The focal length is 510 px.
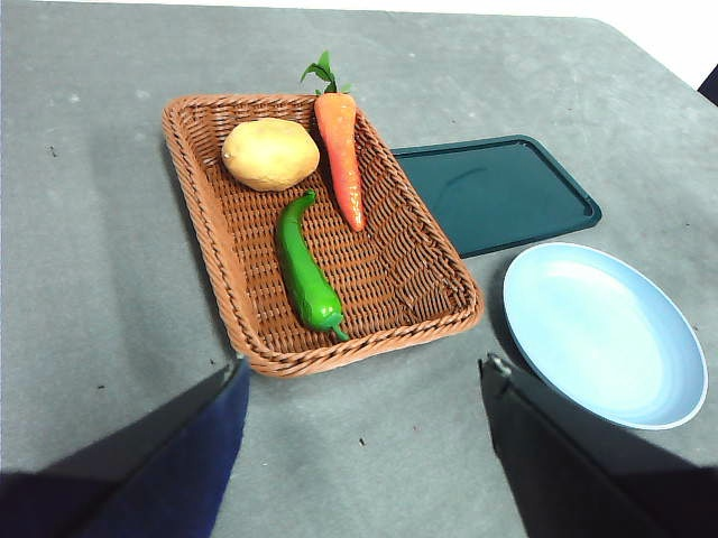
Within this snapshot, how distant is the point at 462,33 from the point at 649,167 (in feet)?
1.21

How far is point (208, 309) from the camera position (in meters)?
0.40

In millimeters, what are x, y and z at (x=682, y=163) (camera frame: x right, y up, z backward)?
(469, 159, -763)

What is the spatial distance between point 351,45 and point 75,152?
418 millimetres

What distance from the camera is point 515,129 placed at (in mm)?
700

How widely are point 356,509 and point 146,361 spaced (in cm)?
17.7

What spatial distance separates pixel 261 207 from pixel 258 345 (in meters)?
0.18

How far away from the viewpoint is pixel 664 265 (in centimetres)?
59.3

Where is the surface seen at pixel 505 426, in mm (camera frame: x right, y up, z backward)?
(31, -35, -114)

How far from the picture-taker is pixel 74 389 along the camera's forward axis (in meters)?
0.34

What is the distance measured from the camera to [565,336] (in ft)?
1.57

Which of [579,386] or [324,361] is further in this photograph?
[579,386]

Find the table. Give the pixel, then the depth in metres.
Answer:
(100,280), 0.393 metres

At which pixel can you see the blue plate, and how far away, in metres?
(662, 371), 0.472 metres

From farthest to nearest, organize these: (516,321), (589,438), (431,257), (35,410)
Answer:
(516,321)
(431,257)
(35,410)
(589,438)

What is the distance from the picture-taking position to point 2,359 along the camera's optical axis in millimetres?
337

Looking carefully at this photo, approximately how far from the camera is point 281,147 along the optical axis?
44.2 cm

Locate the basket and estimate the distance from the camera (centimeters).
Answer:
(202, 223), 37.3 centimeters

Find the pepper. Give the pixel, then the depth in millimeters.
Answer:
[302,269], 399 millimeters

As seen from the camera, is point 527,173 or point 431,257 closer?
point 431,257

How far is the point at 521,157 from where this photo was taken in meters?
0.65
